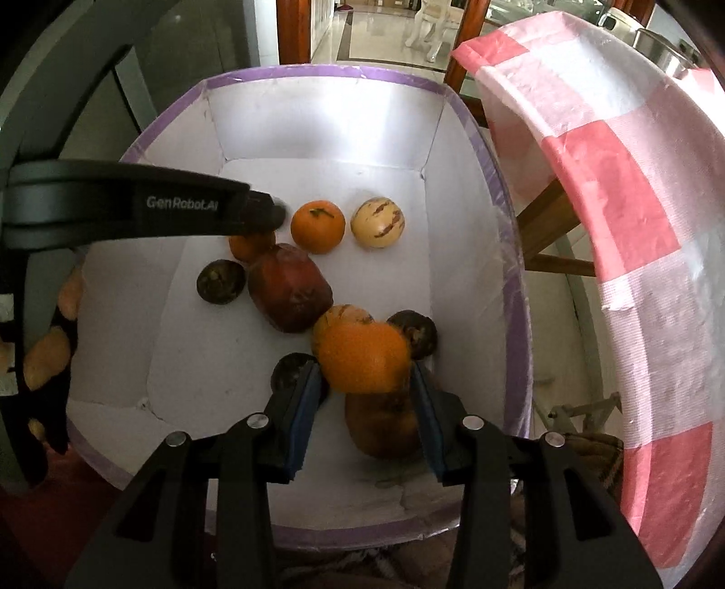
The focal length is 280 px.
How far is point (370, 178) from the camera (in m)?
0.274
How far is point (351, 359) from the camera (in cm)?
10.3
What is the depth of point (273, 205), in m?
0.149
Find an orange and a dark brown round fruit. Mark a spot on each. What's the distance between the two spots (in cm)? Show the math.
Orange: at (318, 221), depth ≈ 20.7 cm
Dark brown round fruit: at (220, 283), depth ≈ 19.5 cm
Offset in the image plane ≈ 8.9 cm
Depth offset = 20.7 - 19.5 = 1.2 cm
Total distance = √(offset in the image plane² + depth offset²) = √(8.9² + 1.2²) = 9.0 cm
